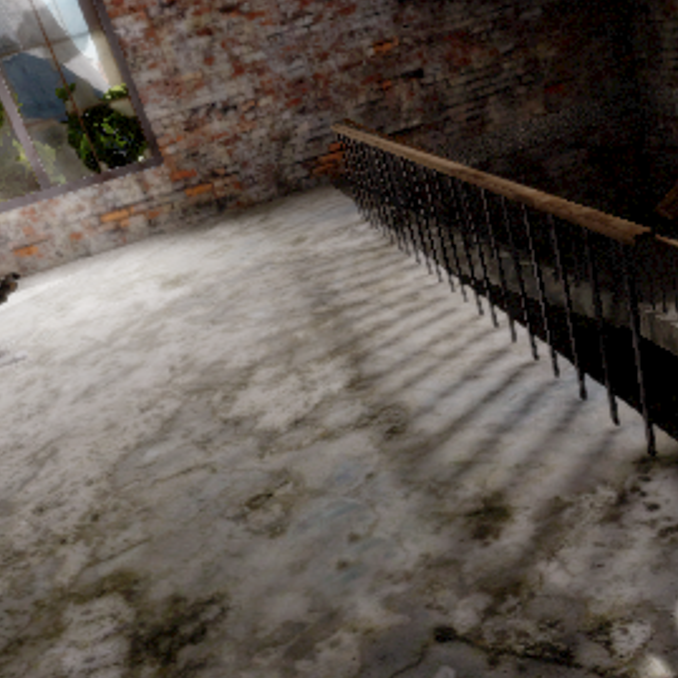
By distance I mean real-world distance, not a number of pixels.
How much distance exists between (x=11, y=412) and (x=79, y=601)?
2.55 m

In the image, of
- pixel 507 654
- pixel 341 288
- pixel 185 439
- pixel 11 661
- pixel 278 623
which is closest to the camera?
pixel 507 654

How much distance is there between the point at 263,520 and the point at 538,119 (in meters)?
8.18

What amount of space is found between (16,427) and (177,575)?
242 centimetres

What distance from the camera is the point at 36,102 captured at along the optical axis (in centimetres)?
8338

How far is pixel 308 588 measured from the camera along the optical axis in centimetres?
258

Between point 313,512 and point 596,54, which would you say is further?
point 596,54

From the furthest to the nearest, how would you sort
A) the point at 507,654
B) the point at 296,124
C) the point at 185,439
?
the point at 296,124
the point at 185,439
the point at 507,654

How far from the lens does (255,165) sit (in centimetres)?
963

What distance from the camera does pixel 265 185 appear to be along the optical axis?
971cm

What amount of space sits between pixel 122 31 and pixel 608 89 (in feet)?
18.5

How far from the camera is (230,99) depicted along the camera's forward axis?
30.8 ft

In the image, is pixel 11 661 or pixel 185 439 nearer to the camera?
pixel 11 661

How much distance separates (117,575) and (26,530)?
31.0 inches

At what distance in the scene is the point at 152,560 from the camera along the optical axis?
3.04 meters

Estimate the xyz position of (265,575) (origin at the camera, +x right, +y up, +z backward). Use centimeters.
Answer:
(-24, -82, -272)

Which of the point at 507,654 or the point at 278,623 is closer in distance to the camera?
the point at 507,654

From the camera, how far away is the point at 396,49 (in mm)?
9530

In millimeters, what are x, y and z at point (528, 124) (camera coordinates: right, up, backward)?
(2349, 2554, -10021)

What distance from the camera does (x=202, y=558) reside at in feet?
9.67

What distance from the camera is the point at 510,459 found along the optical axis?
116 inches

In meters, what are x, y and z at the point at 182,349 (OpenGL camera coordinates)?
(-0.99, -0.10, -5.39)

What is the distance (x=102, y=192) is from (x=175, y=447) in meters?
6.14
